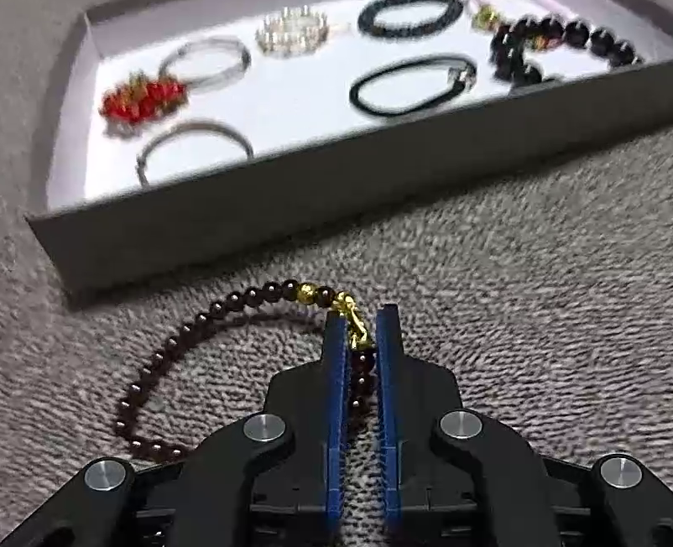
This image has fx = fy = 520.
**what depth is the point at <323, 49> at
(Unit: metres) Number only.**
0.249

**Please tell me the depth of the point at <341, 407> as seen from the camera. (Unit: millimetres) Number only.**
92

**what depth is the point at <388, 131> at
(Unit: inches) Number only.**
5.6

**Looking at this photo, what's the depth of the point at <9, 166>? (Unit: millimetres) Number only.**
206

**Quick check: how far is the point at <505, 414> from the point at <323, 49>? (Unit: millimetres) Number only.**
204

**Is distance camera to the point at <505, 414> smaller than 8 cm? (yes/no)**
no

